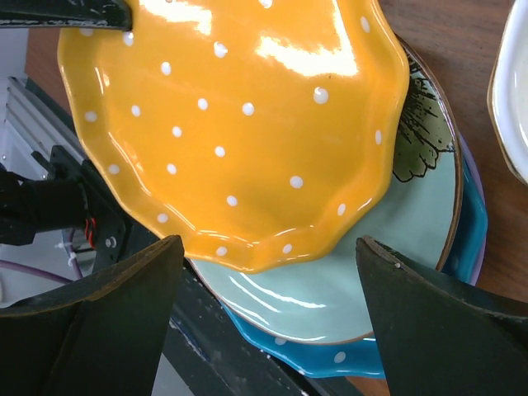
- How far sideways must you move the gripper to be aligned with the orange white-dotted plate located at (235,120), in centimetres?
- 1.8 cm to the left
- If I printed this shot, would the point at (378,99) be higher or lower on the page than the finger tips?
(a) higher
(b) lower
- (a) higher
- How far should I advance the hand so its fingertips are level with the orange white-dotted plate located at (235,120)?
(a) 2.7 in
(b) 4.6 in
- (a) 2.7 in
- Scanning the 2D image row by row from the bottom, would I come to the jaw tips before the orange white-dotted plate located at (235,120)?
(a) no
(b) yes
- (b) yes
